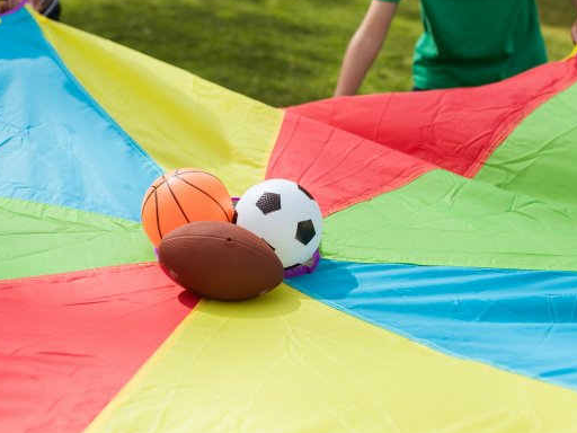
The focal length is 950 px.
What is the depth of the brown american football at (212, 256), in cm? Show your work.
Edges: (158, 263), (281, 263)
Actual size ≈ 26.4 cm
Apparent size = 281 − 158 = 123 px
Distance = focal length × actual size ÷ apparent size = 950 × 26.4 ÷ 123 = 203.9 cm
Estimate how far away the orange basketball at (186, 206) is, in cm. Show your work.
Edges: (140, 217), (227, 189)
Actual size ≈ 21.6 cm
Apparent size = √((227 − 140)² + (217 − 189)²) = 91 px
Distance = focal length × actual size ÷ apparent size = 950 × 21.6 ÷ 91 = 225.5 cm
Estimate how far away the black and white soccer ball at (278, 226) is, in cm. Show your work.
Edges: (245, 191), (315, 265)
Actual size ≈ 23.7 cm
Apparent size = √((315 − 245)² + (265 − 191)²) = 102 px
Distance = focal length × actual size ÷ apparent size = 950 × 23.7 ÷ 102 = 220.7 cm
